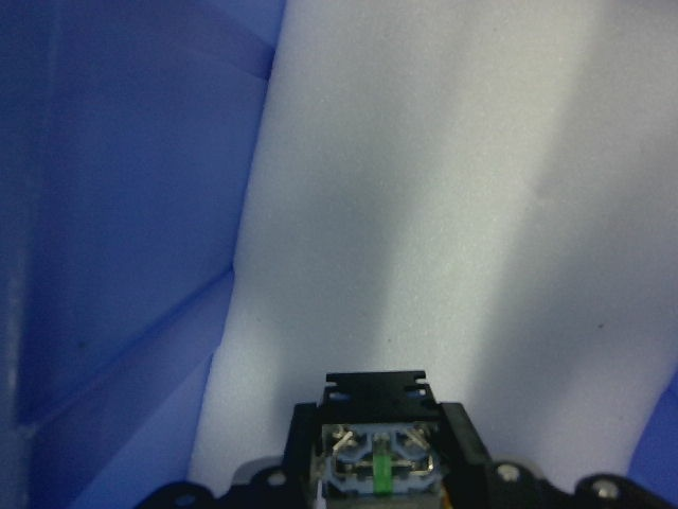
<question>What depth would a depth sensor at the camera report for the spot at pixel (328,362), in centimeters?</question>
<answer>The camera is 20.0 cm from the spot at pixel (328,362).</answer>
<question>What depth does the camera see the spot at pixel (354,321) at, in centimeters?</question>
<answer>The camera is 19.5 cm from the spot at pixel (354,321).</answer>
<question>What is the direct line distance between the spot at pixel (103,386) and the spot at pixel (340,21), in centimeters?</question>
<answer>About 13.6 cm, straight-line.</answer>
